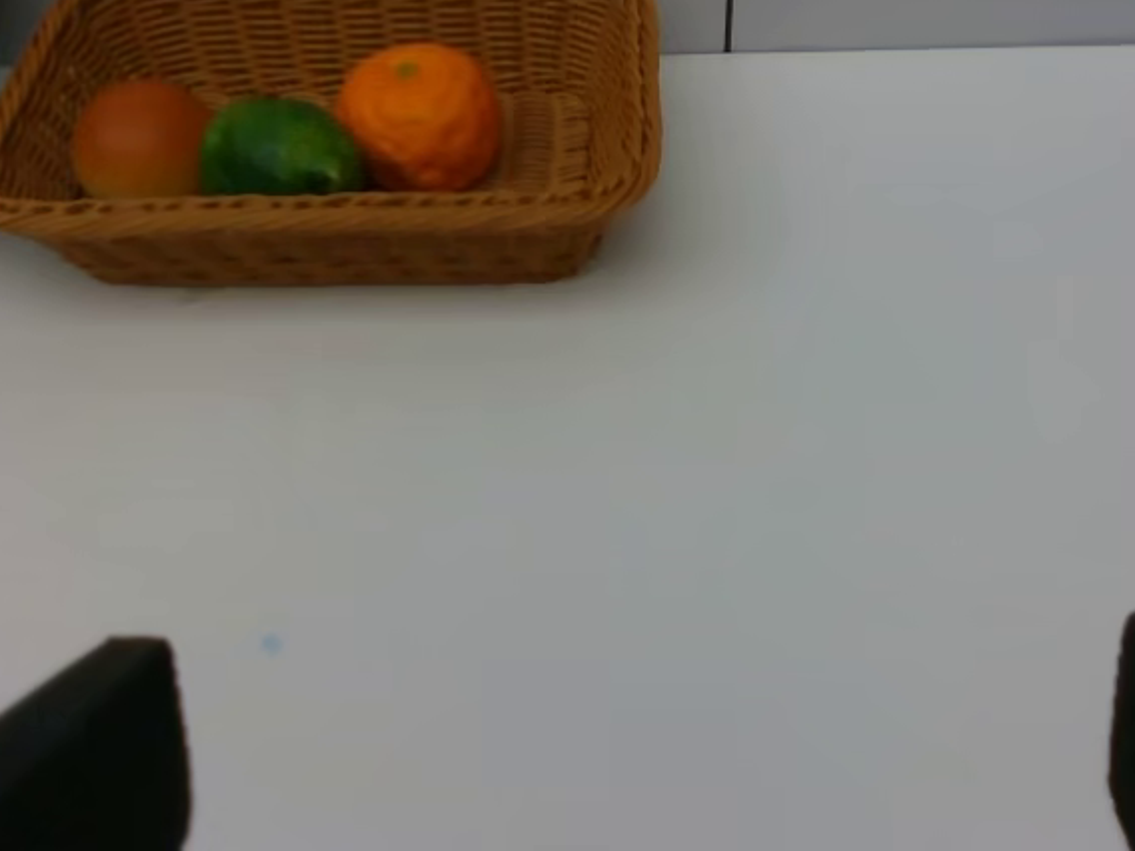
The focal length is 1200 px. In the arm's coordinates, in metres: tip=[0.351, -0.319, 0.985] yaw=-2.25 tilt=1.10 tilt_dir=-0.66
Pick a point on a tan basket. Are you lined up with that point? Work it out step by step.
Tan basket: pixel (328, 232)
Spot straight below the gripper: below the image
Offset right in the image ≈ -0.126 m
Offset up in the image ≈ 0.314 m
Image right, in the arm's axes = (cos(yaw), sin(yaw)) = (cos(-2.25), sin(-2.25)) = (-0.628, -0.778)
Image up, in the arm's axes = (-sin(yaw), cos(yaw)) = (0.778, -0.628)
Move = offset right · image right + offset up · image up = -0.126 · (-0.628, -0.778) + 0.314 · (0.778, -0.628) = (0.323, -0.099) m
New position = tip + move = (0.351, -0.319) + (0.323, -0.099) = (0.674, -0.418) m
Distance to move = √(0.323² + (-0.099)²) = 0.338 m
Lined up (within 0.02 m)? 0.338 ≥ 0.02, so no
